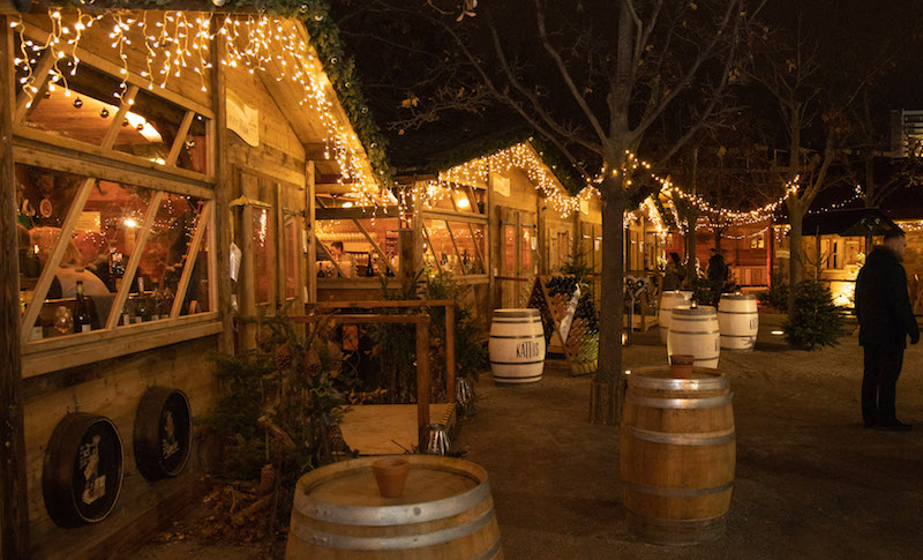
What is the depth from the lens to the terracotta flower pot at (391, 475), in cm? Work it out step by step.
Opposite edges: (391, 456), (391, 498)
True size across the line of sight ≈ 14.7 cm
Apparent size = 498 − 456 = 42 px
Focal length ≈ 690 px
Distance from the camera = focal length × true size ÷ apparent size = 690 × 14.7 ÷ 42 = 241.5 cm
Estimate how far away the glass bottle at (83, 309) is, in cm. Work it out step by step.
Opposite edges: (80, 280), (82, 332)
True size across the line of sight ≈ 32.7 cm
Apparent size = √((82 − 80)² + (332 − 280)²) = 52 px
Distance from the camera = focal length × true size ÷ apparent size = 690 × 32.7 ÷ 52 = 433.9 cm
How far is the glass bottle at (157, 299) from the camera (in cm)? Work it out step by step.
Opposite edges: (156, 282), (156, 319)
True size across the line of sight ≈ 28.5 cm
Apparent size = 319 − 282 = 37 px
Distance from the camera = focal length × true size ÷ apparent size = 690 × 28.5 ÷ 37 = 531.5 cm
